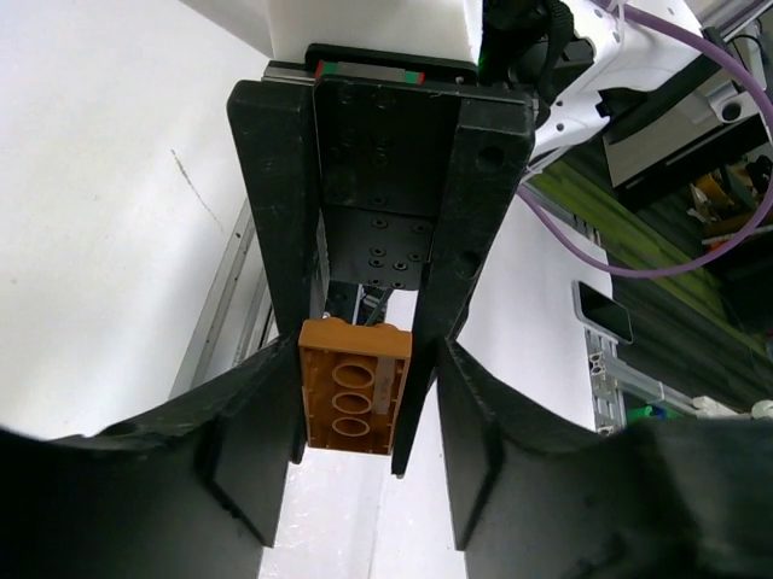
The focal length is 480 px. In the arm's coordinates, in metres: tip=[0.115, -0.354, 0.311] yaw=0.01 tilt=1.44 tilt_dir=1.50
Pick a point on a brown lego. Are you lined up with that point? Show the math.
Brown lego: at (353, 364)
Where the gripper would land if lowered vertically: (166, 477)
Error right in the picture ~ -0.007 m, ignoring height (the point only appears right of the landing spot because of the viewpoint)
Error up in the picture ~ -0.010 m, ignoring height (the point only appears above the landing spot because of the viewpoint)
Picture right, in the arm's axes = (cos(yaw), sin(yaw)) = (cos(0.01), sin(0.01)) = (1.000, 0.010)
Picture up, in the arm's axes = (-sin(yaw), cos(yaw)) = (-0.010, 1.000)
Move = error right * picture right + error up * picture up = -0.007 * (1.000, 0.010) + (-0.010) * (-0.010, 1.000) = (-0.007, -0.010) m
New position = tip + move = (0.115, -0.354) + (-0.007, -0.010) = (0.108, -0.364) m
Length of the move = sqrt((-0.007)**2 + (-0.010)**2) = 0.012 m
Lined up (within 0.02 m)? 0.012 < 0.02, so yes
